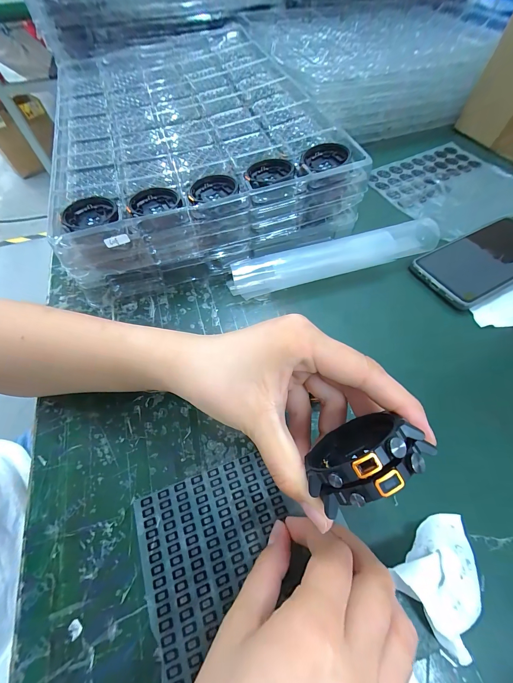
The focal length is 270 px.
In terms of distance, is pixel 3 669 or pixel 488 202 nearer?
pixel 3 669

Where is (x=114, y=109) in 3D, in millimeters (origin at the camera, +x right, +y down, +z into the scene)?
(-198, -324, 380)

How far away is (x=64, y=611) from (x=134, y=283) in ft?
0.807

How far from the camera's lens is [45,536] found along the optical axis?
0.180 metres

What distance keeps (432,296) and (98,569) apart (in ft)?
1.185

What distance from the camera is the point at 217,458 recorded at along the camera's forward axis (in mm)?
205

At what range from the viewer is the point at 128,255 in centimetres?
25.5

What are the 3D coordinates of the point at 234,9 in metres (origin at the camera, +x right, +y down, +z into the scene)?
(-0.040, -0.590, 0.483)

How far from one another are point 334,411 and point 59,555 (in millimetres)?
198

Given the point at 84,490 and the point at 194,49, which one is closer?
the point at 84,490

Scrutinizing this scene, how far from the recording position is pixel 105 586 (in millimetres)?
168

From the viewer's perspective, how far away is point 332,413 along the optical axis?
0.162m

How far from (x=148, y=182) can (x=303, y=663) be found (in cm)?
38.0

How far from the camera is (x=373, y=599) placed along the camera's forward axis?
124 mm

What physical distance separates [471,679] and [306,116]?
487 mm

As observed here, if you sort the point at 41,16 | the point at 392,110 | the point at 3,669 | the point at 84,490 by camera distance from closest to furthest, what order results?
1. the point at 84,490
2. the point at 3,669
3. the point at 392,110
4. the point at 41,16

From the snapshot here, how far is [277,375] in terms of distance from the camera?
13.6 centimetres

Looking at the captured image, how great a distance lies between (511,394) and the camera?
0.237 m

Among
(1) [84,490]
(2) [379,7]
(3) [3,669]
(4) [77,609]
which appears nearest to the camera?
(4) [77,609]

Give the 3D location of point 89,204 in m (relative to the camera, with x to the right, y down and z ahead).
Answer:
(-0.158, -0.130, 0.258)

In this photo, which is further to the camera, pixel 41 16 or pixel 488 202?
pixel 41 16

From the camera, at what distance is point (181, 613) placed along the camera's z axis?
0.158 m

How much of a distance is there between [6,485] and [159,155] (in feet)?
1.440
